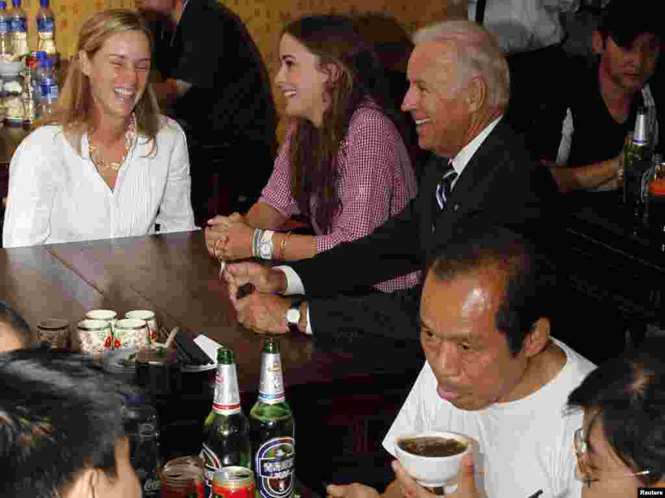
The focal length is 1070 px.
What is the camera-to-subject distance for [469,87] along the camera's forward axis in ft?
9.16

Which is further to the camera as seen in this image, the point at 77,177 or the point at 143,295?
the point at 77,177

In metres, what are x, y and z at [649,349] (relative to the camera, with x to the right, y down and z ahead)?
(0.43, 0.14, 1.46)

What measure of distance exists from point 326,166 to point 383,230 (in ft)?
1.68

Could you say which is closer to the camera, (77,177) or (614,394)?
(614,394)

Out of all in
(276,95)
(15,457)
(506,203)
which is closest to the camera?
(15,457)

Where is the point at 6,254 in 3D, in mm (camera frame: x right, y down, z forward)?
(-993, 17, 3254)

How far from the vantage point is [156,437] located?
1938mm

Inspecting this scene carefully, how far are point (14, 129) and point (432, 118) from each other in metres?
2.74

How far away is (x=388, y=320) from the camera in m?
2.59

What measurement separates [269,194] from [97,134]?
0.63 metres

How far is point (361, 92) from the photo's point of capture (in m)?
3.50

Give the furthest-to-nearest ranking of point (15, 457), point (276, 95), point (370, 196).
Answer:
point (276, 95), point (370, 196), point (15, 457)

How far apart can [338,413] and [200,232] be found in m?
1.30

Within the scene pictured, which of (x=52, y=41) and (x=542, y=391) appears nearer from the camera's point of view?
(x=542, y=391)

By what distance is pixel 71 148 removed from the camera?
3578mm

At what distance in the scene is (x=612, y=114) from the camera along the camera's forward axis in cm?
420

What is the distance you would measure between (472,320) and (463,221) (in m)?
0.79

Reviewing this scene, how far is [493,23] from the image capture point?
17.1 feet

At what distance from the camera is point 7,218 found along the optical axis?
11.6 feet

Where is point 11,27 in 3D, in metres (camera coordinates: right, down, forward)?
(-1.62, -1.12, 5.38)

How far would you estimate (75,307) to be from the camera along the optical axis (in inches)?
109

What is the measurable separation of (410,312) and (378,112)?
1.04 metres
